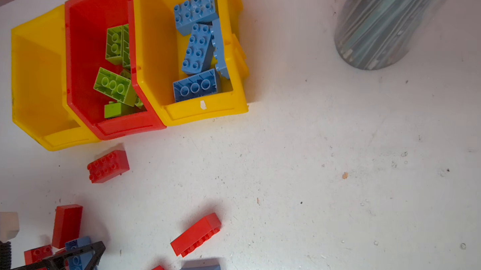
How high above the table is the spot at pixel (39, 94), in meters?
0.044m

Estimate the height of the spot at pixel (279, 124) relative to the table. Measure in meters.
0.000m

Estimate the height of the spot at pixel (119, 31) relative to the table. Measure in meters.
0.021m

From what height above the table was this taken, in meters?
0.290m

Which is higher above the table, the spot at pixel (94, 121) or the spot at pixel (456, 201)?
the spot at pixel (94, 121)

